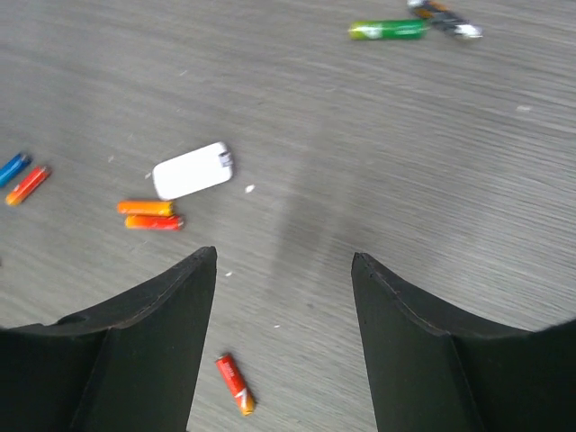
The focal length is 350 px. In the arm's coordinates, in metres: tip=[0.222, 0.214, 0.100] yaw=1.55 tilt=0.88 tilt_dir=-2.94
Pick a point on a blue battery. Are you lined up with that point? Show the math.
Blue battery: pixel (21, 161)
Going straight down, the gripper lands at: (318, 239)
Error right in the picture ≈ -0.237 m
Error up in the picture ≈ 0.056 m
Picture right, in the arm's axes = (cos(yaw), sin(yaw)) = (cos(1.55), sin(1.55)) = (0.021, 1.000)
Picture up, in the arm's axes = (-sin(yaw), cos(yaw)) = (-1.000, 0.021)
Move = error right × picture right + error up × picture up = -0.237 × (0.021, 1.000) + 0.056 × (-1.000, 0.021) = (-0.061, -0.236) m
New position = tip + move = (0.222, 0.214) + (-0.061, -0.236) = (0.161, -0.022) m
Length of the move = √((-0.061)² + (-0.236)²) = 0.244 m
Lined up (within 0.02 m)? 0.244 ≥ 0.02, so no
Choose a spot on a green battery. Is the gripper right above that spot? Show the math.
Green battery: pixel (405, 29)
Going straight down, the gripper lands at: (318, 239)
Error right in the picture ≈ 0.052 m
Error up in the picture ≈ 0.125 m
Picture right, in the arm's axes = (cos(yaw), sin(yaw)) = (cos(1.55), sin(1.55)) = (0.021, 1.000)
Picture up, in the arm's axes = (-sin(yaw), cos(yaw)) = (-1.000, 0.021)
Move = error right × picture right + error up × picture up = 0.052 × (0.021, 1.000) + 0.125 × (-1.000, 0.021) = (-0.124, 0.055) m
New position = tip + move = (0.222, 0.214) + (-0.124, 0.055) = (0.098, 0.269) m
Length of the move = √((-0.124)² + 0.055²) = 0.136 m
Lined up (within 0.02 m)? 0.136 ≥ 0.02, so no
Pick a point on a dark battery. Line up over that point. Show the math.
Dark battery: pixel (451, 29)
Going straight down, the gripper lands at: (318, 239)
Error right in the picture ≈ 0.077 m
Error up in the picture ≈ 0.124 m
Picture right, in the arm's axes = (cos(yaw), sin(yaw)) = (cos(1.55), sin(1.55)) = (0.021, 1.000)
Picture up, in the arm's axes = (-sin(yaw), cos(yaw)) = (-1.000, 0.021)
Move = error right × picture right + error up × picture up = 0.077 × (0.021, 1.000) + 0.124 × (-1.000, 0.021) = (-0.122, 0.080) m
New position = tip + move = (0.222, 0.214) + (-0.122, 0.080) = (0.100, 0.294) m
Length of the move = √((-0.122)² + 0.080²) = 0.146 m
Lined up before moving (within 0.02 m)? 0.146 ≥ 0.02, so no
